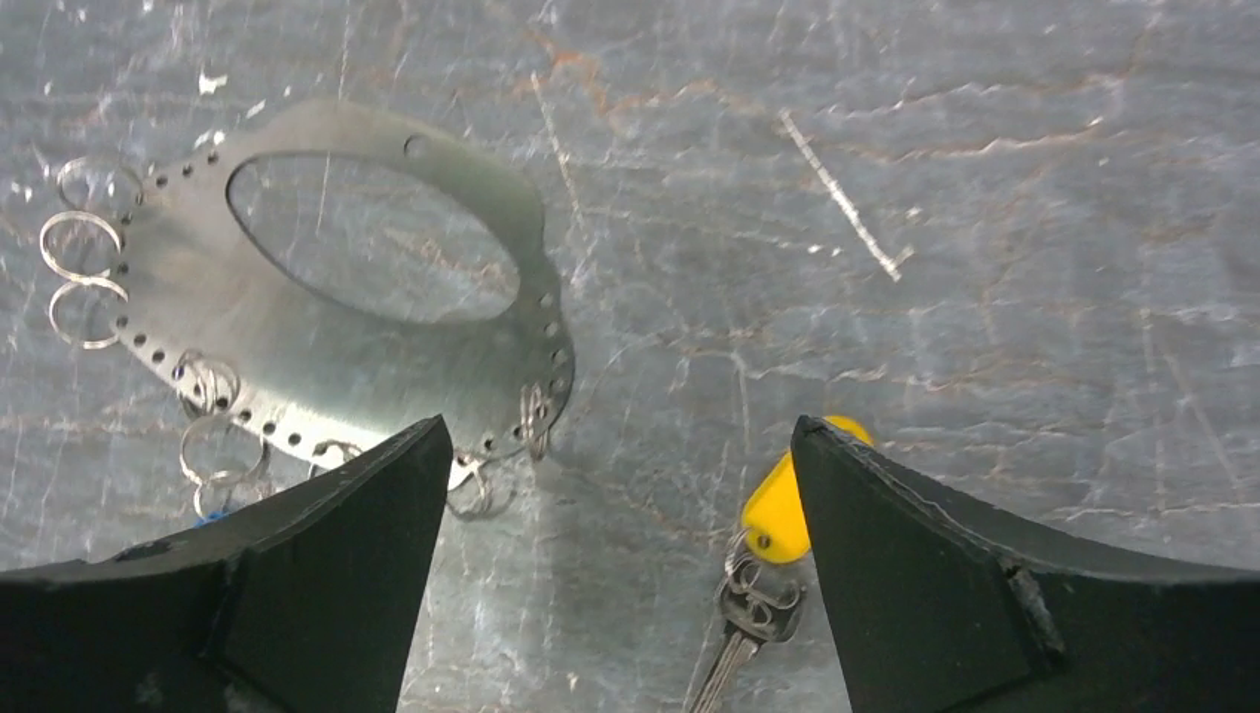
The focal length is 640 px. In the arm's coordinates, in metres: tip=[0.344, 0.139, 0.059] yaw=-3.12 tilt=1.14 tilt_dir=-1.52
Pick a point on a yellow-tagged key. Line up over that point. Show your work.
Yellow-tagged key: at (771, 519)
Going straight down, the gripper lands at: (630, 452)
Offset right in the picture ≈ 0.042 m
Offset up in the picture ≈ -0.020 m
Picture right, in the arm's axes = (cos(yaw), sin(yaw)) = (cos(-3.12), sin(-3.12)) = (-1.000, -0.022)
Picture up, in the arm's axes = (-sin(yaw), cos(yaw)) = (0.022, -1.000)
Move = offset right × picture right + offset up × picture up = 0.042 × (-1.000, -0.022) + (-0.020) × (0.022, -1.000) = (-0.042, 0.019) m
New position = tip + move = (0.344, 0.139) + (-0.042, 0.019) = (0.302, 0.158) m
Distance to move = √((-0.042)² + 0.019²) = 0.046 m
Lined up before moving (within 0.02 m)? 0.046 ≥ 0.02, so no
